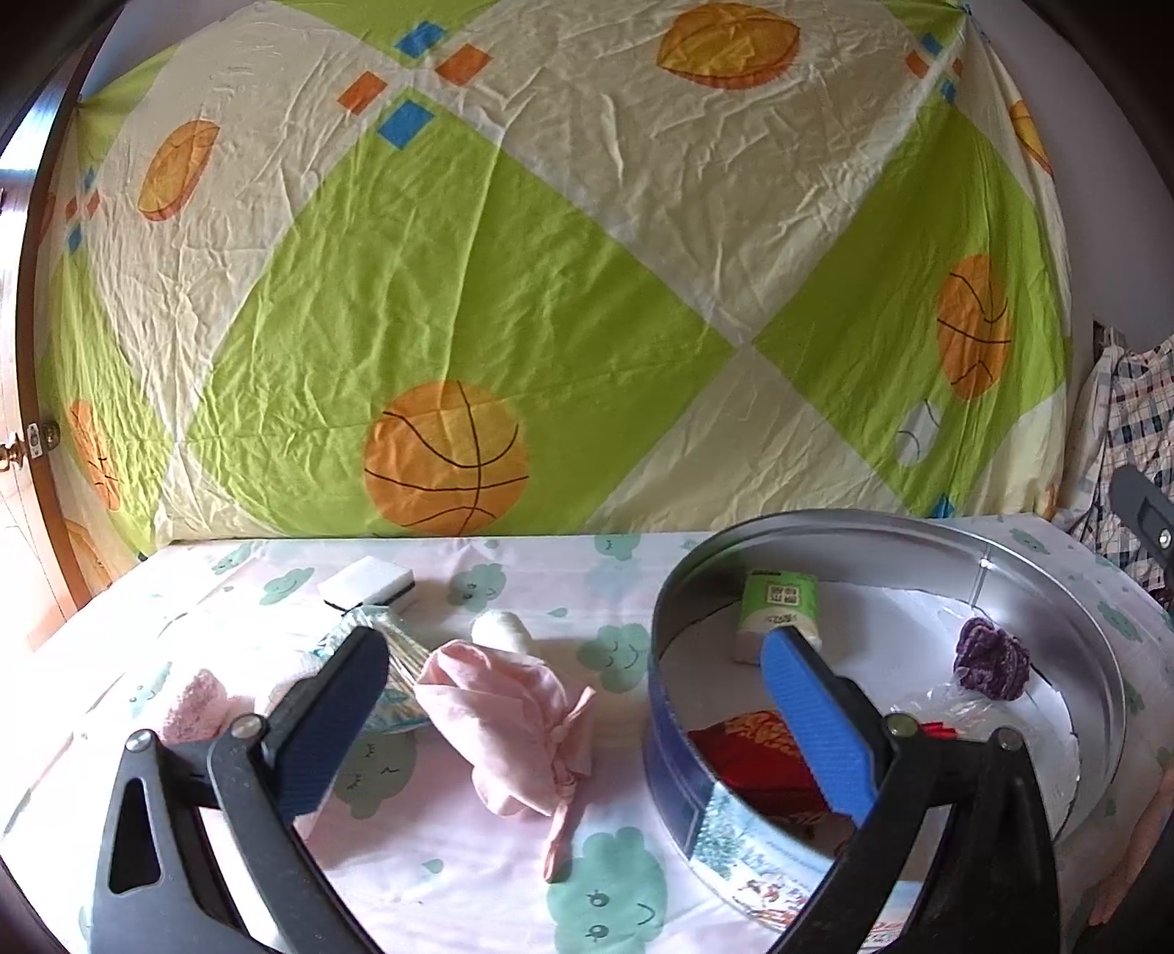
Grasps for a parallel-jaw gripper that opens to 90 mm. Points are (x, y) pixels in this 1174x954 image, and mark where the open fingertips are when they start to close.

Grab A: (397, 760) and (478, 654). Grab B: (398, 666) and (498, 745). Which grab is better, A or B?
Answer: A

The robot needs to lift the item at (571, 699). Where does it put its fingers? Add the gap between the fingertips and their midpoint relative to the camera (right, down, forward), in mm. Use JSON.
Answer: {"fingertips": [[417, 727], [605, 702]], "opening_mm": 89, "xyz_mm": [-29, 99, 187]}

